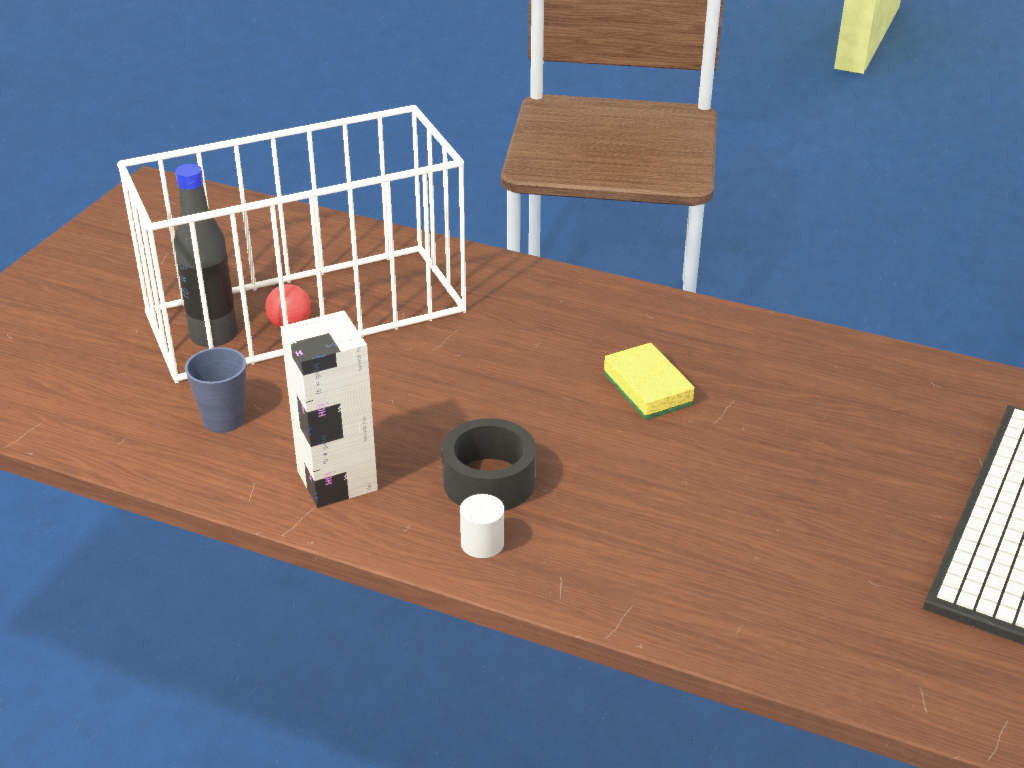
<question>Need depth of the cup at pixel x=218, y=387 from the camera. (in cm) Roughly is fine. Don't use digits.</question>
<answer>one hundred fifty-five centimetres</answer>
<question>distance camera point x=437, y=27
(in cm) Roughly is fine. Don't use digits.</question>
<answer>four hundred sixty-four centimetres</answer>
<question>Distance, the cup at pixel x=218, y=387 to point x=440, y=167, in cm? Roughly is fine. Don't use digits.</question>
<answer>thirty-seven centimetres</answer>
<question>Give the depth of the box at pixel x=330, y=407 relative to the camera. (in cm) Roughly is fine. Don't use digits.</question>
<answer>one hundred forty-three centimetres</answer>
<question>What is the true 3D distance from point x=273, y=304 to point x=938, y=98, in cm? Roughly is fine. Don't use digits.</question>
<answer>three hundred five centimetres</answer>
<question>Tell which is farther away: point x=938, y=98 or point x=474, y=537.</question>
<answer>point x=938, y=98</answer>
